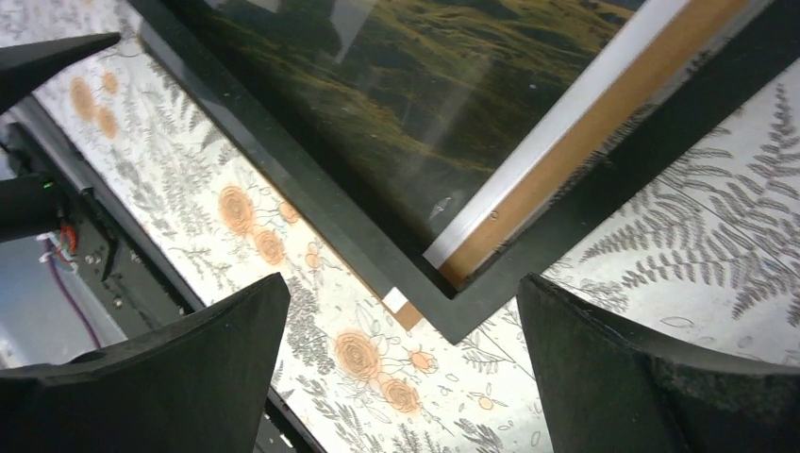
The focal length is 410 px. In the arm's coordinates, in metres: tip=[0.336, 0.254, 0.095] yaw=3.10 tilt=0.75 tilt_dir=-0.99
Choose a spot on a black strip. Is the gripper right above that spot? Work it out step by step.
Black strip: at (762, 51)
Spot straight below the gripper: (478, 225)
Offset right in the picture ≈ 0.105 m
Offset up in the picture ≈ 0.080 m
Picture right, in the arm's axes = (cos(yaw), sin(yaw)) = (cos(3.10), sin(3.10)) = (-0.999, 0.042)
Picture up, in the arm's axes = (-sin(yaw), cos(yaw)) = (-0.042, -0.999)
Move = offset right × picture right + offset up × picture up = 0.105 × (-0.999, 0.042) + 0.080 × (-0.042, -0.999) = (-0.108, -0.076) m
Target = tip + move = (0.336, 0.254) + (-0.108, -0.076) = (0.228, 0.178) m
Distance to move = √((-0.108)² + (-0.076)²) = 0.132 m
Lined up (within 0.02 m)? 0.132 ≥ 0.02, so no
